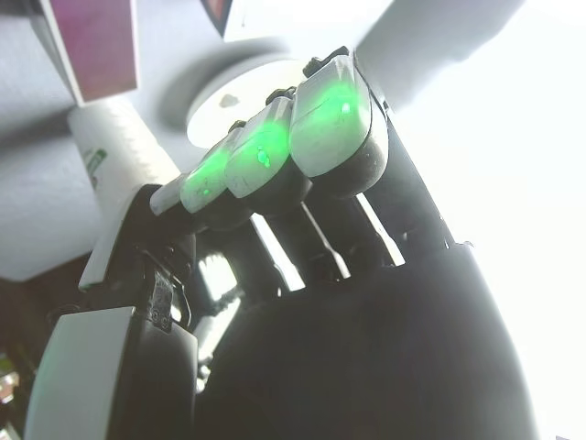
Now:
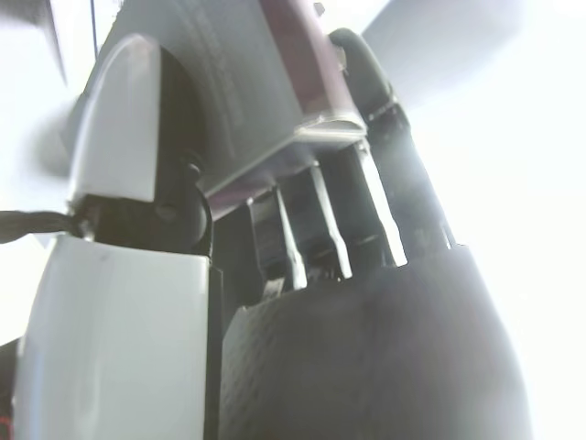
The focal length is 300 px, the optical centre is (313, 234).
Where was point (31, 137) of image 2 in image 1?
[162, 90]
